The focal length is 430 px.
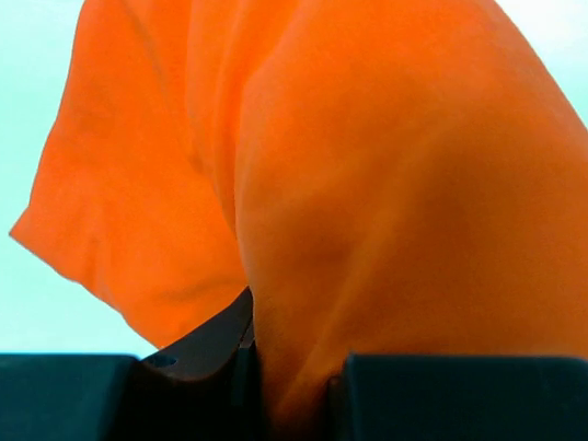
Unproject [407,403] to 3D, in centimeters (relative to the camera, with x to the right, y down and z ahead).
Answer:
(0.9, 1.4, 3.2)

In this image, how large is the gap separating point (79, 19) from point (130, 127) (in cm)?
5.1

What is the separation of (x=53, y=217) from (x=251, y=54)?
0.150 meters

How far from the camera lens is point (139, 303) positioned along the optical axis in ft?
0.688

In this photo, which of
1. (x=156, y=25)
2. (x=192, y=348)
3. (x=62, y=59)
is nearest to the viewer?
(x=192, y=348)

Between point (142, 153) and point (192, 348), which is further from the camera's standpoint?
point (142, 153)

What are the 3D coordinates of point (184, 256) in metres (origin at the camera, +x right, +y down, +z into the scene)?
(-0.051, 0.017, 0.203)

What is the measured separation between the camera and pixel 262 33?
0.449 feet

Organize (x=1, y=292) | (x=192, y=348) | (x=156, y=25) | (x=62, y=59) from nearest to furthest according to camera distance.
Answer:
(x=192, y=348) < (x=156, y=25) < (x=62, y=59) < (x=1, y=292)

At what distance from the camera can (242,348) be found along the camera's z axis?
83 millimetres

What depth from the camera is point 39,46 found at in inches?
8.82

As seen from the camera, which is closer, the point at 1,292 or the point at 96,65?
the point at 96,65

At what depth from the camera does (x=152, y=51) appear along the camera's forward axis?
0.631 ft

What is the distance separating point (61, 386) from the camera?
33mm

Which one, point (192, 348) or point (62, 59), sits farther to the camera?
point (62, 59)

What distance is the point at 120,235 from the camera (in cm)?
21.4

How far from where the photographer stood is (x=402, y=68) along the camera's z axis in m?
0.105

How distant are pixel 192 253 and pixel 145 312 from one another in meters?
0.039

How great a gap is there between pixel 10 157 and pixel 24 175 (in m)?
0.013

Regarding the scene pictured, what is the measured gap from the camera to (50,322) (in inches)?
10.00

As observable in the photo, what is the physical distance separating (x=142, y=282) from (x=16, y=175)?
0.332 feet

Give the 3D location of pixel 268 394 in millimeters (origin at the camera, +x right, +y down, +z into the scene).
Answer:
(-5, 34, 83)
